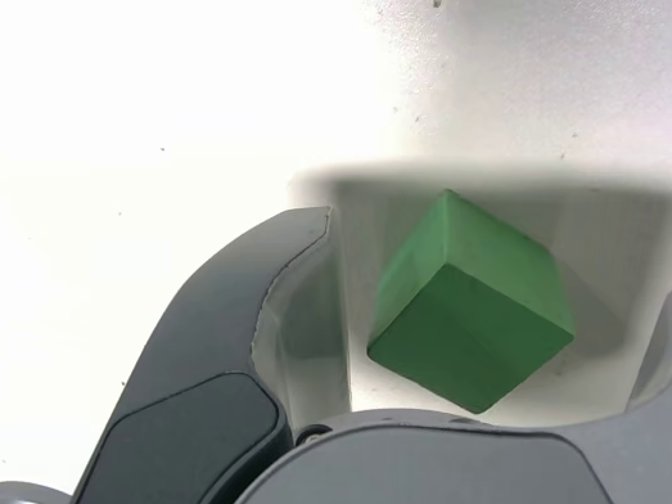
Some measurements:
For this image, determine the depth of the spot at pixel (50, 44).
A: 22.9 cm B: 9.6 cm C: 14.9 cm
C

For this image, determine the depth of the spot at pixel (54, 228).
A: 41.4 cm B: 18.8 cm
B

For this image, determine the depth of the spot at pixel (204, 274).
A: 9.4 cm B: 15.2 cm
A

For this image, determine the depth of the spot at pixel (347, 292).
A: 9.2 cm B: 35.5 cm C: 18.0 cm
C

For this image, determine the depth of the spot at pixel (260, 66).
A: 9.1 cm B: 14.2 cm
B

